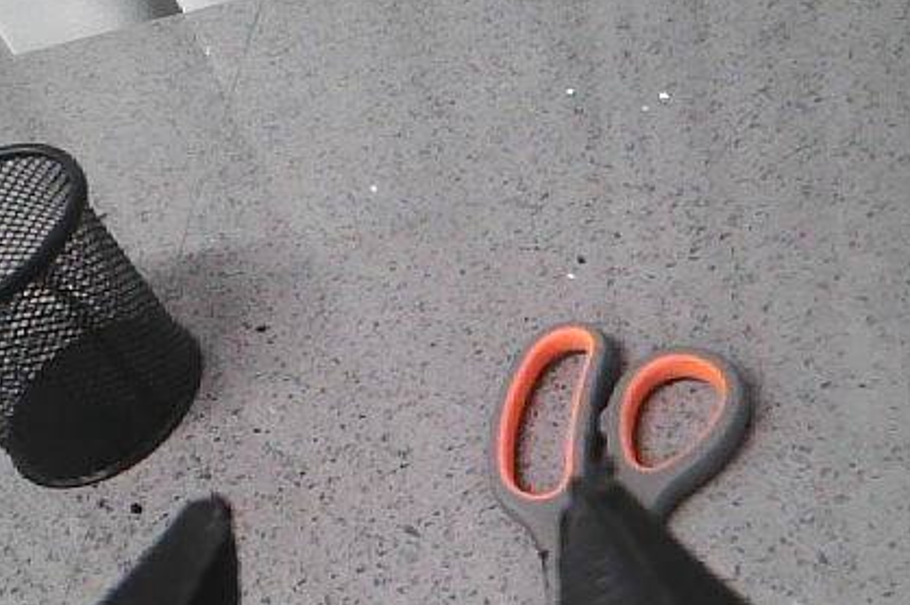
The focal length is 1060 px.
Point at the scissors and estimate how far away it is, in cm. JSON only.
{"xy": [606, 410], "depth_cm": 33.4}
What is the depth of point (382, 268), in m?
0.428
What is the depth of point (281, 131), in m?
0.520
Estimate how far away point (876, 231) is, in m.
0.360
